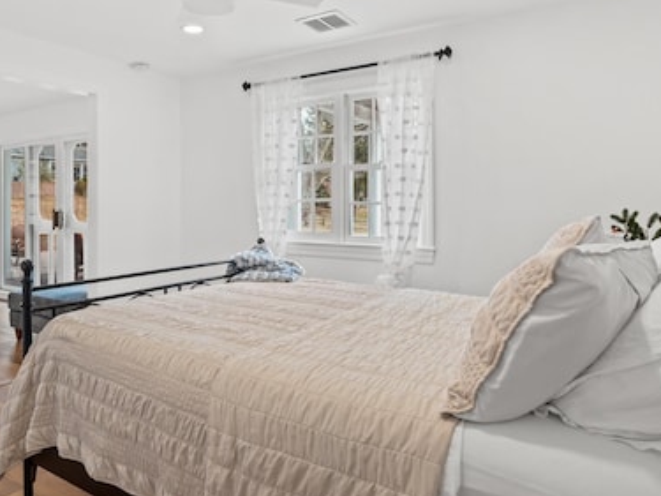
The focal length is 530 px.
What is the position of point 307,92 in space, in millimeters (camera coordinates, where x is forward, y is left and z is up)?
(4387, 207, 1297)

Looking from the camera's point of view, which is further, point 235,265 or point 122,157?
point 122,157

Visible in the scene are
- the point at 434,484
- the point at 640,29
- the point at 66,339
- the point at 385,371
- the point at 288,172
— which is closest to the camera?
the point at 434,484

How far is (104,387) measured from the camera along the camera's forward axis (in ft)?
6.01

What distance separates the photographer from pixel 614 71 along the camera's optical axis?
3387 mm

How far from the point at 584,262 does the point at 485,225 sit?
2.60 meters

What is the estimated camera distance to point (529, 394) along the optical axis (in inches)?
49.5

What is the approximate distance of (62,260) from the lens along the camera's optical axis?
6.35m

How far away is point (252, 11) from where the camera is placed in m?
3.44

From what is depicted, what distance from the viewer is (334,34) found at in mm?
3922

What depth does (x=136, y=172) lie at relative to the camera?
470cm

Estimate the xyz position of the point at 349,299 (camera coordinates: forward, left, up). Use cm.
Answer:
(289, -9, -27)

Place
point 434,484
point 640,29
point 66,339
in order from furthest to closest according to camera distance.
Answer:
point 640,29 > point 66,339 > point 434,484

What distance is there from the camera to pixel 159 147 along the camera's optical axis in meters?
4.93

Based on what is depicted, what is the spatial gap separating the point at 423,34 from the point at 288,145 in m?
1.35

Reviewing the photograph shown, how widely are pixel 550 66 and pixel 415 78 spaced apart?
86 cm

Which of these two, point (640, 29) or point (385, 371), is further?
point (640, 29)

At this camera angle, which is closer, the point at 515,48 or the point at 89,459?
the point at 89,459

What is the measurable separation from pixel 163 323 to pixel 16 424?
68 cm

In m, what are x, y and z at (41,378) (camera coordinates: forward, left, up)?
(2.00, 1.14, -0.51)

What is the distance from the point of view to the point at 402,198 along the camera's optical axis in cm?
389

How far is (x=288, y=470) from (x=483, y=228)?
2719 mm

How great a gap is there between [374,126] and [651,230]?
194 cm
